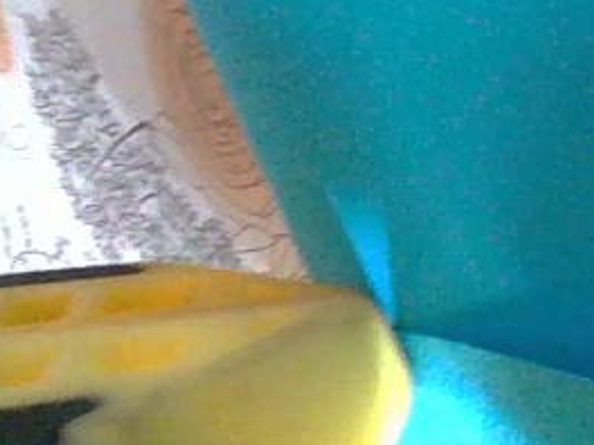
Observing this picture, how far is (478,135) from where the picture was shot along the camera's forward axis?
8.1 centimetres

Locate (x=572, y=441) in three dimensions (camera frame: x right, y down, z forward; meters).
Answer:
(0.028, 0.022, 0.086)

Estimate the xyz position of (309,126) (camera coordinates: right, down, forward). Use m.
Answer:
(0.002, -0.012, 0.107)

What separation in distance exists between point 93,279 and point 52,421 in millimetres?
41

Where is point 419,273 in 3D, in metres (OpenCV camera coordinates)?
(0.014, 0.006, 0.098)

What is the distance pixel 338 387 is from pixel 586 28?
0.049 metres

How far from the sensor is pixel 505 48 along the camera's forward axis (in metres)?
0.074

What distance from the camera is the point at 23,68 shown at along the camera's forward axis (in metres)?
0.198

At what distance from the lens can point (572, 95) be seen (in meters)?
0.070

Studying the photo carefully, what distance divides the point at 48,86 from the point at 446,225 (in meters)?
0.120

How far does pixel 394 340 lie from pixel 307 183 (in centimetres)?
2.3

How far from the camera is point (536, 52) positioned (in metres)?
0.071

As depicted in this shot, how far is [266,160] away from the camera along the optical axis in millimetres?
119

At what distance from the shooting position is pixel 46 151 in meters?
0.207

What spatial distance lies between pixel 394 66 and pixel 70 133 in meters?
0.113

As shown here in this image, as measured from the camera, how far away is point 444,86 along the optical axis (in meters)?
0.083

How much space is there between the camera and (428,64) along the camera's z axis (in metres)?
0.084
